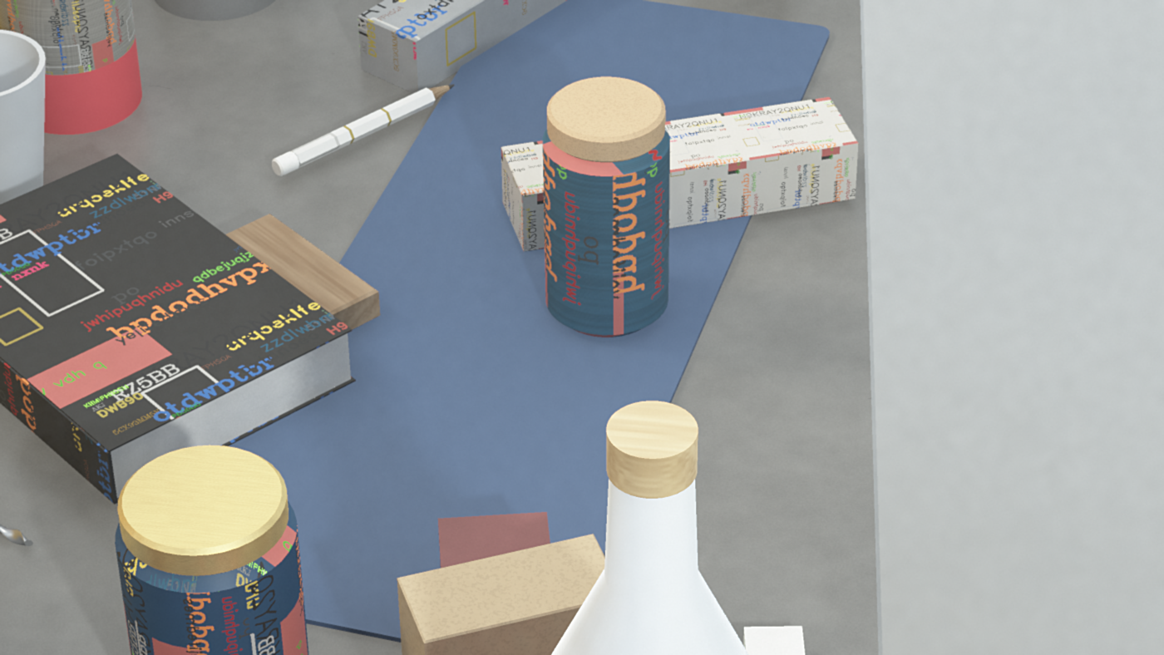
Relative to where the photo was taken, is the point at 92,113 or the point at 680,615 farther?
the point at 92,113

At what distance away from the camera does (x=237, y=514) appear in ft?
3.913

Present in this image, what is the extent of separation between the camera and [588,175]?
140.3cm

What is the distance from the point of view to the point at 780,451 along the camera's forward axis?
4.588 feet

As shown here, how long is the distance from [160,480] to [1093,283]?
1.975m

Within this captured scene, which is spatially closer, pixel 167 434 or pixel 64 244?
pixel 167 434

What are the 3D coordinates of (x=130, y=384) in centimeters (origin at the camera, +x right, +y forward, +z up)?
(-21.9, 138.8, -2.8)

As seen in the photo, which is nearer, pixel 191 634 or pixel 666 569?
pixel 666 569

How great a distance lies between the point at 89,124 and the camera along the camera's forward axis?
1.628 metres

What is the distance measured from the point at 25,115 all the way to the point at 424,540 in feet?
1.193

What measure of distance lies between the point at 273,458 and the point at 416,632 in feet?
0.814

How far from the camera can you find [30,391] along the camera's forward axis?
54.80 inches

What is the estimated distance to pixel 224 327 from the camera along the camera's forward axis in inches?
56.05

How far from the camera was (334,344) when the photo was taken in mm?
1421

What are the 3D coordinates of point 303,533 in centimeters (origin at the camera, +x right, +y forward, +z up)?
(-13.2, 134.9, -9.7)

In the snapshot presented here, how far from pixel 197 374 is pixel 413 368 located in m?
0.116

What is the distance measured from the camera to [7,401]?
1.421m
